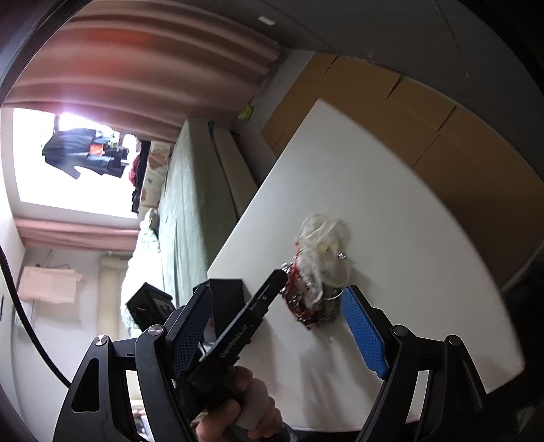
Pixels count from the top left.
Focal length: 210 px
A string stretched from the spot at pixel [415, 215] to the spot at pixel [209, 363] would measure 192 mm.
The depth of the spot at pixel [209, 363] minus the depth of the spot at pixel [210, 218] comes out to -530 mm.
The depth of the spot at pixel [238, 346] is 139 mm.
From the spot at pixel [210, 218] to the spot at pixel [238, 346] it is 565 mm.
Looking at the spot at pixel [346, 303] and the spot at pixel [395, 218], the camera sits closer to the spot at pixel [346, 303].
